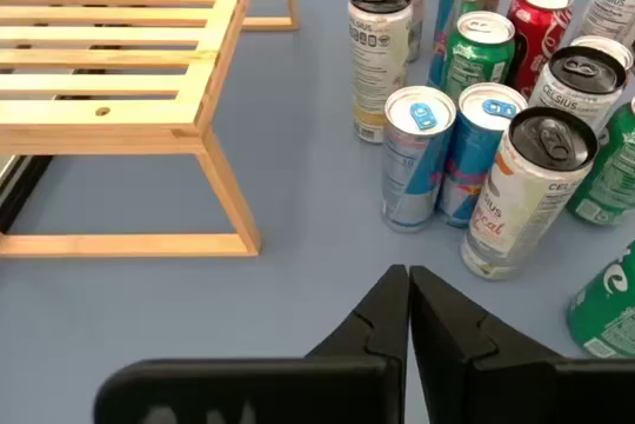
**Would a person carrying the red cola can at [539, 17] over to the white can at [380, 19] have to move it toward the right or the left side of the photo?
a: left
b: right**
a: left

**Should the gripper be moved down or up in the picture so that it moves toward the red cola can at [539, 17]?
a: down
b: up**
b: up

